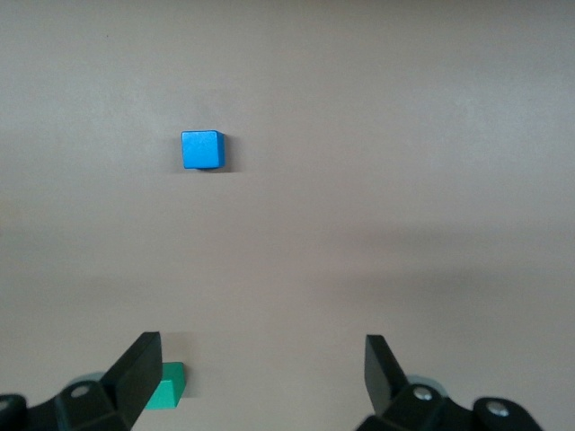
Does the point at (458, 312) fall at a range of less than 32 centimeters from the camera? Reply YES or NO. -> NO.
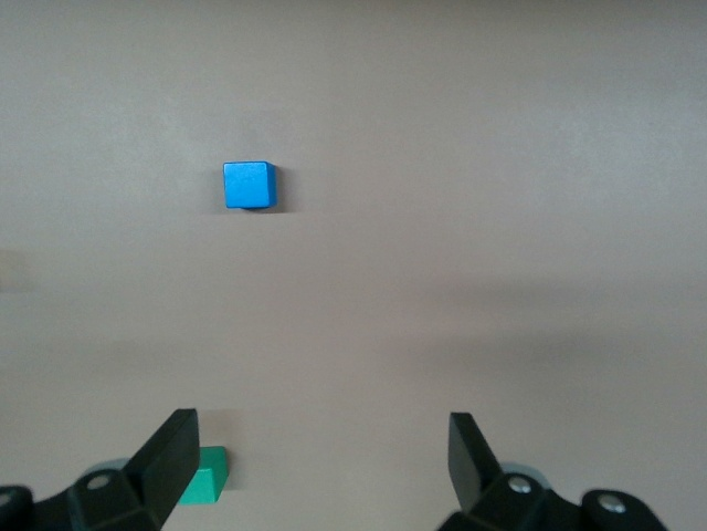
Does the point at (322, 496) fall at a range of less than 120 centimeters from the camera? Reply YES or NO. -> YES.
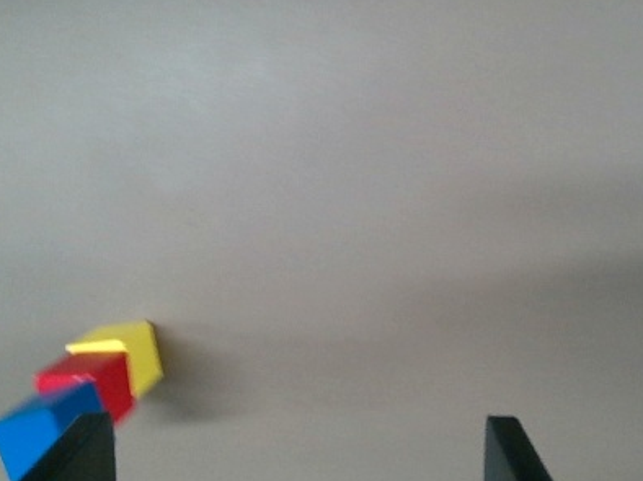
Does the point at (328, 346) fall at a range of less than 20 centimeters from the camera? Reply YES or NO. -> NO.
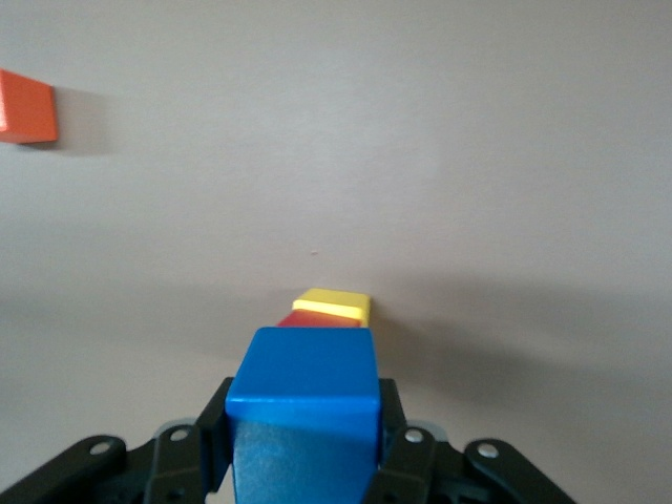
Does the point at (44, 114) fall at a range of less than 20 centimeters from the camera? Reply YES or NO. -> NO.
